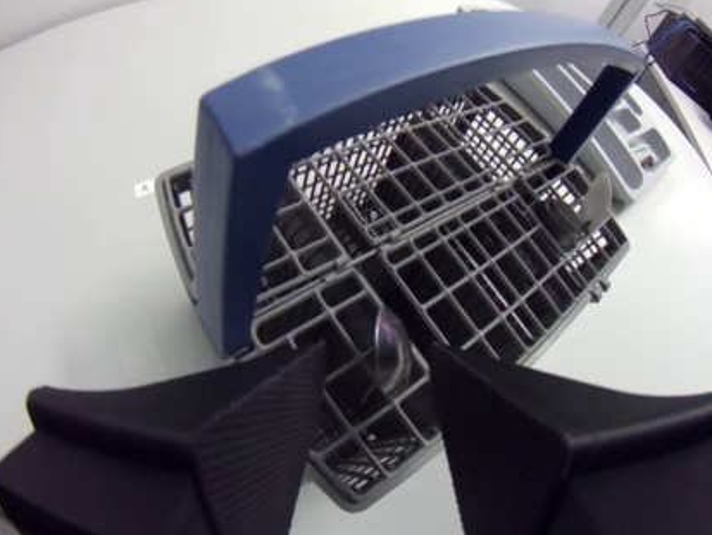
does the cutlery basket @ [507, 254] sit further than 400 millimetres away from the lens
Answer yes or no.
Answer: No.
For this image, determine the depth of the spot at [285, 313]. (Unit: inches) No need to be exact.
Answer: About 5 inches.
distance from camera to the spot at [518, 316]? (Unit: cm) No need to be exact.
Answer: About 16 centimetres.
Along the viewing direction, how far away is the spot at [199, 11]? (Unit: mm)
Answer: About 411 millimetres.
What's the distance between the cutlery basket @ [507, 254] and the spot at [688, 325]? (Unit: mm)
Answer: About 391 millimetres.
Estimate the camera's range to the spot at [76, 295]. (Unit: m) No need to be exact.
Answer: About 0.22 metres.
